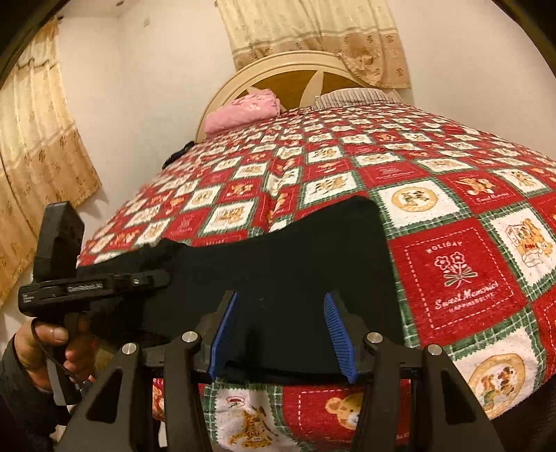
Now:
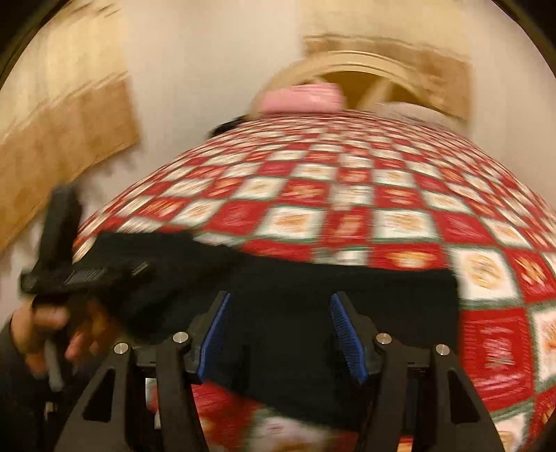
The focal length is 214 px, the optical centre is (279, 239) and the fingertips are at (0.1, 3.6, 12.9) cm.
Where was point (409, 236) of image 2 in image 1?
[332, 194]
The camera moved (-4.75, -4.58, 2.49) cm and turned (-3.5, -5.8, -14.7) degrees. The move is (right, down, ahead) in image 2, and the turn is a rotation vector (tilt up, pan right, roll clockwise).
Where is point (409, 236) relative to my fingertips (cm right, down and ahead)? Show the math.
Same point in image 1: (332, 194)
Lens distortion: too large to triangulate
Depth ≈ 22.7 cm
Right of the camera ≈ 15.8 cm
Down from the camera ≈ -0.3 cm
From the fingertips = (right, down, depth) - fingertips = (15.8, -0.3, 22.7) - (0.1, 3.6, 12.9) = (15.7, -3.9, 9.8) cm
Would closing now pinch that exact spot? no
